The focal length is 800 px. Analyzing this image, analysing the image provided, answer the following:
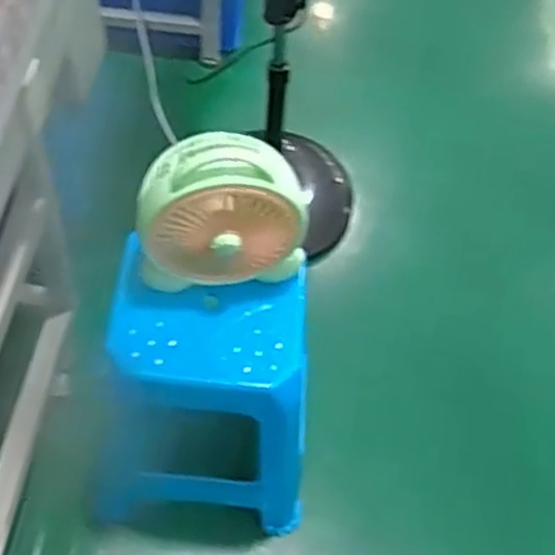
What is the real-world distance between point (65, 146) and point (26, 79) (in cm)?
54.2

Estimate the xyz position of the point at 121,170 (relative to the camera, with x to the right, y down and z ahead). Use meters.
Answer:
(-0.299, -0.206, 1.512)

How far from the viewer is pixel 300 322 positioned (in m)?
1.14

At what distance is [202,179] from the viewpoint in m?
0.95

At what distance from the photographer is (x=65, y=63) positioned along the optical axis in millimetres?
1147

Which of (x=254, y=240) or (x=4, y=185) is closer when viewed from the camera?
(x=4, y=185)

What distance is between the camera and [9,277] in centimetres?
108.4

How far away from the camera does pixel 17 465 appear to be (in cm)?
131.0

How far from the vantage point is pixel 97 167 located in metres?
1.49

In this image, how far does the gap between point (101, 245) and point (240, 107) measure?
606 millimetres

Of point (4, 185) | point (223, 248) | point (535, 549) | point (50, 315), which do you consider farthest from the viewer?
point (535, 549)

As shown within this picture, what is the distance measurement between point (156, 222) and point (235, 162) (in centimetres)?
12.3

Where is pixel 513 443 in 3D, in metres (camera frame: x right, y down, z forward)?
(0.593, 0.414, 2.112)

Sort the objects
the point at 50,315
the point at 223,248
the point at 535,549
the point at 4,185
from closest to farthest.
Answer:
1. the point at 4,185
2. the point at 223,248
3. the point at 50,315
4. the point at 535,549

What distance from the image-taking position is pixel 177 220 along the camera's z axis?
997 mm

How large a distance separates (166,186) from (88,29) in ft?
1.43

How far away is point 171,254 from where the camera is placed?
40.82 inches

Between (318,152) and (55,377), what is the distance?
0.99m

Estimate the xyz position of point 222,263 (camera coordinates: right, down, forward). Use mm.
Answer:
(-75, -20, 1079)

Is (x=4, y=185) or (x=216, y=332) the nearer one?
(x=4, y=185)

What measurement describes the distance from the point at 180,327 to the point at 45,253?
465 mm

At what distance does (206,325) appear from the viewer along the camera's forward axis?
3.661 ft
